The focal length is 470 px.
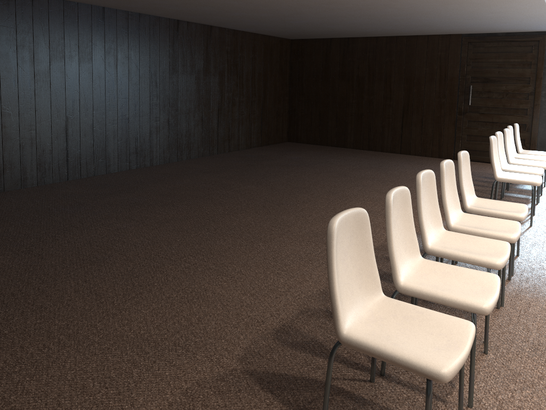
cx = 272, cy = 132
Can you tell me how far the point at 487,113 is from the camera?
890 cm

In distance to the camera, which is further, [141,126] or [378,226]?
[141,126]

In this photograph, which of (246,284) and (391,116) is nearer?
(246,284)

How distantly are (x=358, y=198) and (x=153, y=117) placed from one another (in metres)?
3.71

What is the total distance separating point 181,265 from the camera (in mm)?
3657

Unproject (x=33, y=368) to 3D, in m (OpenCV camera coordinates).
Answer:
(-1.19, 1.17, 2.32)

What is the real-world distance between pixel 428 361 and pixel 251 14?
6.11 metres

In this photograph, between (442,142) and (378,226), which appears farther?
(442,142)

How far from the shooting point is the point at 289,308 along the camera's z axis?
3.01 meters

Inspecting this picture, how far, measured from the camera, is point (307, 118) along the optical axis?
11.0 metres

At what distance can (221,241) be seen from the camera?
4225mm

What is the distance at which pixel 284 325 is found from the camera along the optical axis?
280 cm

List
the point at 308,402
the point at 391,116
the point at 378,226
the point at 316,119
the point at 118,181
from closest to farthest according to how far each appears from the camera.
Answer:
the point at 308,402
the point at 378,226
the point at 118,181
the point at 391,116
the point at 316,119

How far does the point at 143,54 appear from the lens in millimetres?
7463

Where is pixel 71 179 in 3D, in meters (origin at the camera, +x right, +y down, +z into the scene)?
(-2.83, 0.66, 6.58)

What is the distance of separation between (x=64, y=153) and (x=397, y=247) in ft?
17.5

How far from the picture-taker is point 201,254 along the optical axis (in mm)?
3905

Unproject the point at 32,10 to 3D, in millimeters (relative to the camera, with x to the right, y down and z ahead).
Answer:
(-3046, -1549, 5925)

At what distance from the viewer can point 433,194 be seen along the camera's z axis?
3.15m

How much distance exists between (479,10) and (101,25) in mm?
5263

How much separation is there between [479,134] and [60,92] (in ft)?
24.2

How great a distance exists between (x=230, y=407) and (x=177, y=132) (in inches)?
254

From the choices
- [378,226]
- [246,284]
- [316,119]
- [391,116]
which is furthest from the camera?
[316,119]
